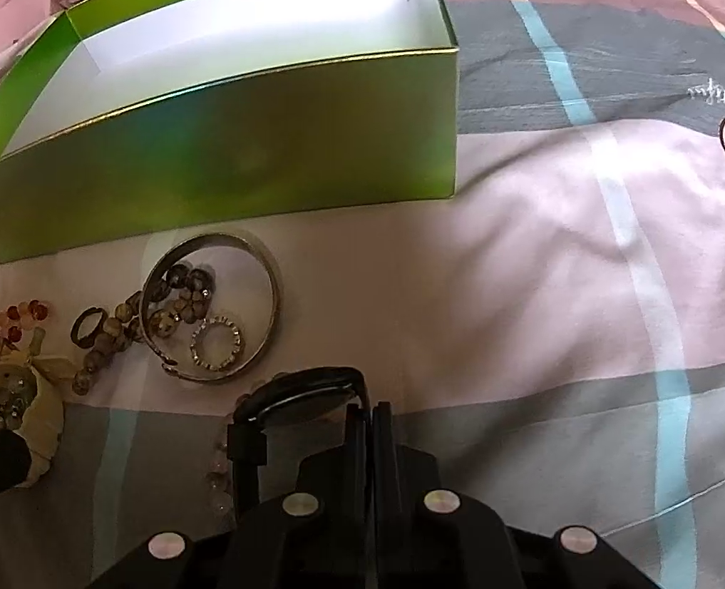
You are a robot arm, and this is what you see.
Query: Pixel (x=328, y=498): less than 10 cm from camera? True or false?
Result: true
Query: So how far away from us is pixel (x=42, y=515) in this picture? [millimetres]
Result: The depth is 134 mm.
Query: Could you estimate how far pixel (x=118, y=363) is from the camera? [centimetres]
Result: It's about 16.4 cm away.
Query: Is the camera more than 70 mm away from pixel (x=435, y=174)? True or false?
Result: true
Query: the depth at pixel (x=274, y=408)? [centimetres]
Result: Somewhere near 11.5 cm.
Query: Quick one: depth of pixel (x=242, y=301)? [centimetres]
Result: It's 16.9 cm away.
